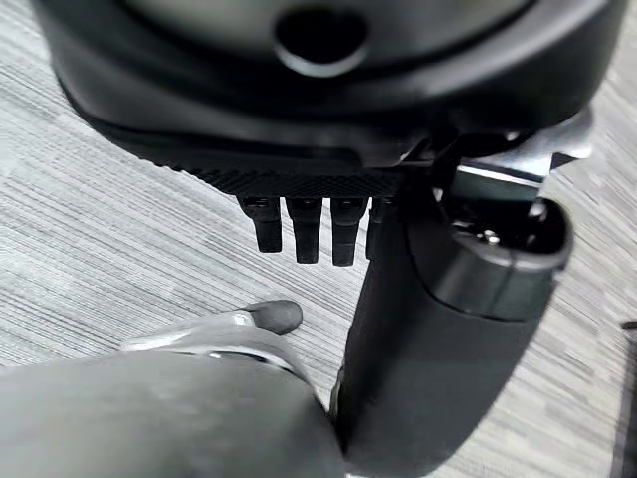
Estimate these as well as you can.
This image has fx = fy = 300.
Operator: Is the surface at (x=118, y=288) or the surface at (x=379, y=423) the nearer one?
Robot: The surface at (x=379, y=423).
Operator: Compute the depth of the surface at (x=139, y=299) in camera coordinates.
Robot: 51.3cm.
Operator: In this picture, how far from the camera is the surface at (x=370, y=384)?
Robot: 7.3cm.
Operator: How far from the camera would you say the surface at (x=289, y=265) is?
Robot: 59.0cm.
Operator: Of the surface at (x=561, y=353) and the surface at (x=167, y=284), which sits deeper in the scene?
Robot: The surface at (x=561, y=353).
Operator: Let me check the distance from the surface at (x=379, y=423) to the surface at (x=370, y=384).
Robot: 1.3cm.
Operator: how far the surface at (x=167, y=284) from the surface at (x=289, y=265)
Robot: 21.4cm.
Operator: Estimate how far the surface at (x=561, y=353) lies from the surface at (x=118, y=288) in the physical scene.
Robot: 101.1cm.
